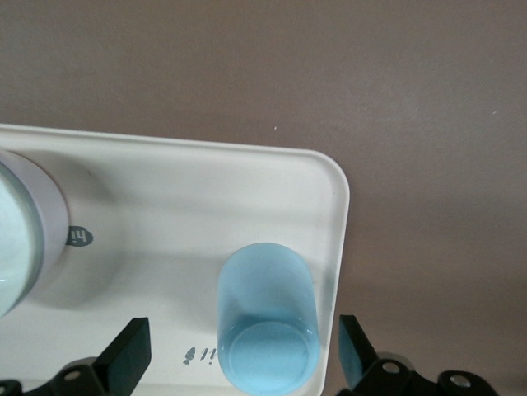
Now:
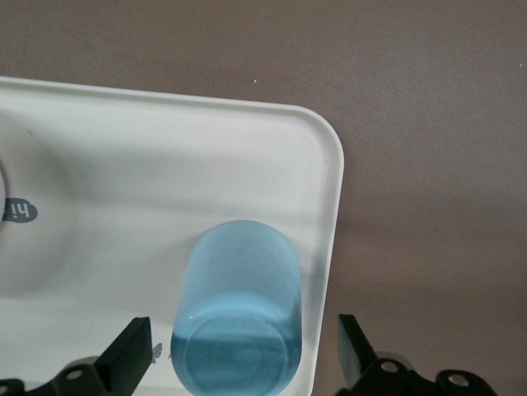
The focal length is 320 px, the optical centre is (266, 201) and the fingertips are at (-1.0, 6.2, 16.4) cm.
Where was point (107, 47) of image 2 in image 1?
[153, 102]
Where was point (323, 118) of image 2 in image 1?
[331, 159]
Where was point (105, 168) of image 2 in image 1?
[150, 201]
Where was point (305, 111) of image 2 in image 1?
[317, 154]
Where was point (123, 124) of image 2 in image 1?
[165, 166]
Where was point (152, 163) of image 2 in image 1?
[189, 196]
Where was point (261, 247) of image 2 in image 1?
[283, 267]
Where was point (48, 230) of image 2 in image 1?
[102, 252]
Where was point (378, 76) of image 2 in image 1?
[377, 122]
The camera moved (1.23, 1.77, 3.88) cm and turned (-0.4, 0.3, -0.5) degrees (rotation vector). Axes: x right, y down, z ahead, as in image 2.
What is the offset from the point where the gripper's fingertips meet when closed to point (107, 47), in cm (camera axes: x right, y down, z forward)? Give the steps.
In image 1: (153, 102)
Lens distortion: small
With the camera's turn undone = (153, 102) rotated by (0.4, -0.3, 0.5) degrees = (152, 98)
Parallax in y = 98 - 47 = 51 px
Pixels from centre = 98 - 201 = -103 px
Depth = (focal length × move down - pixels from centre × move ahead) / parallax = (320 × 1.77 - (-103) × 3.88) / 51 = (566.4 - (-399.64)) / 51 = 966.04 / 51 = 18.9 cm
Right of the camera ≈ -9.5 cm
Down from the camera ≈ -9.2 cm
From the fingertips = (right, down, depth) - fingertips = (-9.5, -9.2, 18.9) - (-1.0, 6.2, 16.4) = (-8.5, -15.4, 2.5) cm
Between the fingers? no
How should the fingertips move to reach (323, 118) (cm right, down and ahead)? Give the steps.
In image 1: (331, 159)
Lens distortion: small
With the camera's turn undone = (331, 159) rotated by (0.4, -0.3, 0.5) degrees = (330, 157)
Parallax in y = 157 - 118 = 39 px
Pixels from centre = 157 - 201 = -44 px
Depth = (focal length × move down - pixels from centre × move ahead) / parallax = (320 × 1.77 - (-44) × 3.88) / 39 = (566.4 - (-170.72)) / 39 = 737.12 / 39 = 18.9 cm
Right of the camera = (x - centre x) × depth / focal length = (323 - 266) × 18.9 / 320 = 3.4 cm
Down from the camera = (y - centre y) × depth / focal length = (118 - 201) × 18.9 / 320 = -4.9 cm
From the fingertips = (right, down, depth) - fingertips = (3.4, -4.9, 18.9) - (-1.0, 6.2, 16.4) = (4.4, -11.1, 2.5) cm
Between the fingers? no
